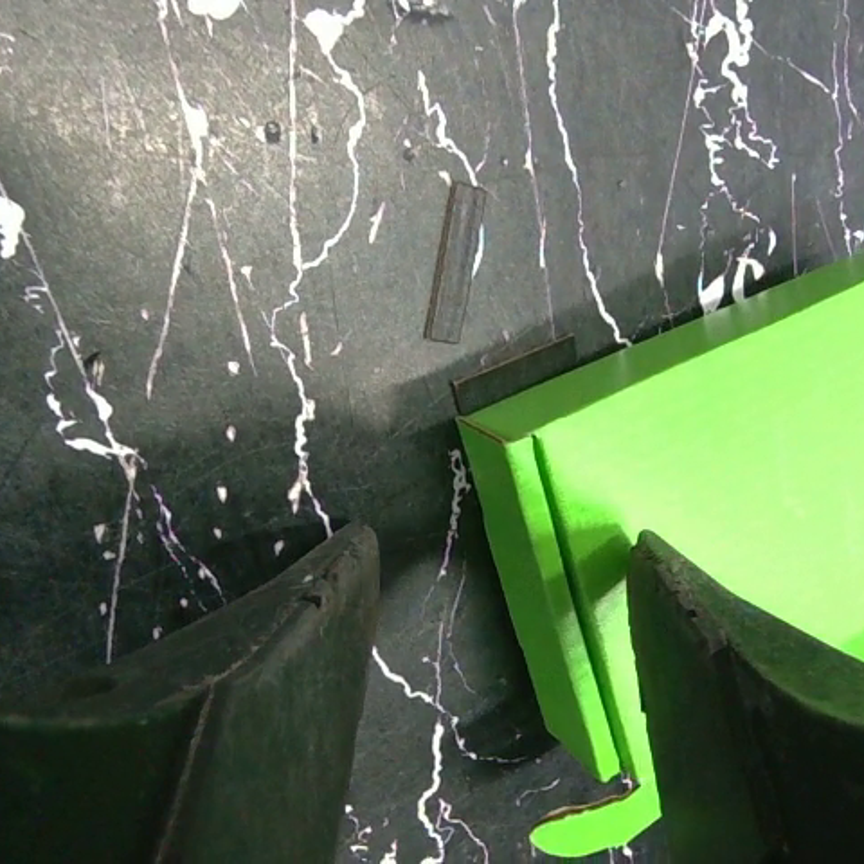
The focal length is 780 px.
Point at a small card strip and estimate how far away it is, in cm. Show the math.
Position in the image: (454, 263)
Endpoints: (441, 341), (470, 186)
Size in pixels = √((470 - 441)² + (341 - 186)²) = 158 px
Physical size ≈ 3.0 cm
Distance = focal length · physical size / size in pixels = 780 · 3.0 / 158 = 14.8 cm
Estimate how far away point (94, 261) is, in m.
0.115
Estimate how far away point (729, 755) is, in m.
0.078
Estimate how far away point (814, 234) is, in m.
0.206
